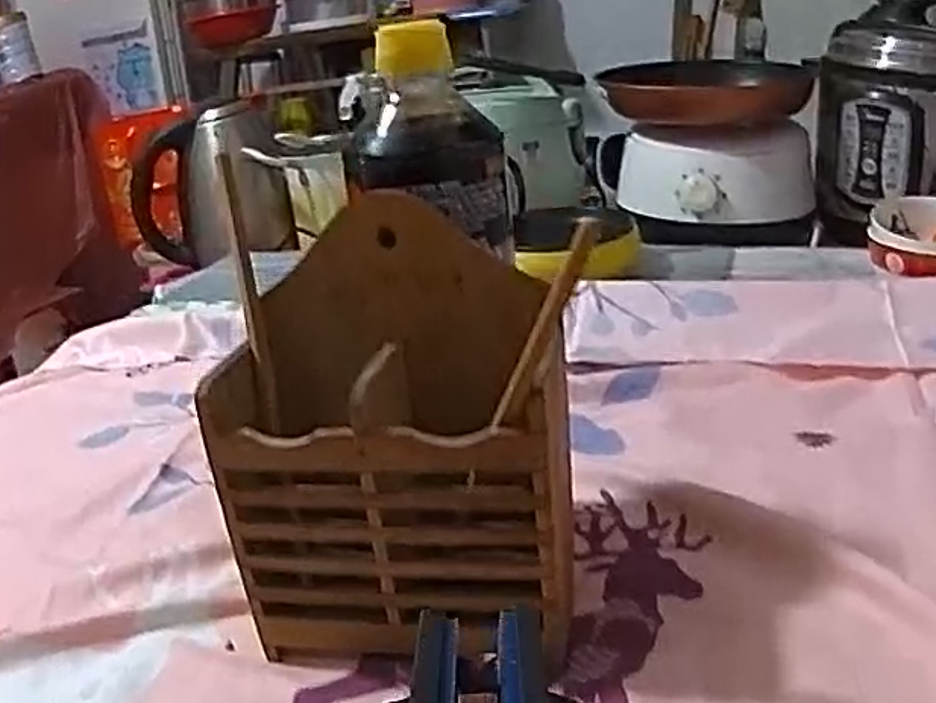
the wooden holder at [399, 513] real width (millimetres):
151
